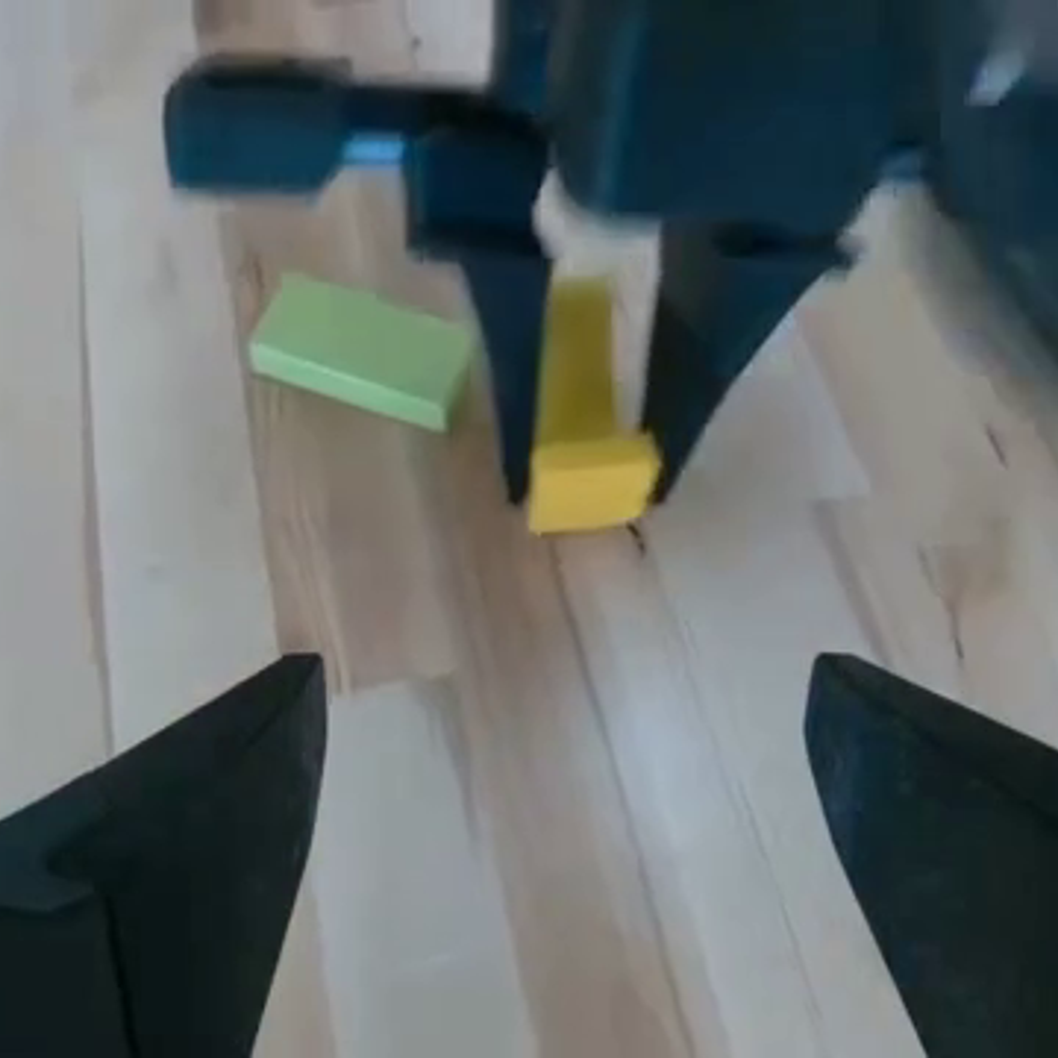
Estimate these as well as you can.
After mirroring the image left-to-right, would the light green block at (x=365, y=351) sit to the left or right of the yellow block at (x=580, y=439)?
right

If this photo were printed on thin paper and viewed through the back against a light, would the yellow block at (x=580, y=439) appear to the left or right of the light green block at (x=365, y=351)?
left

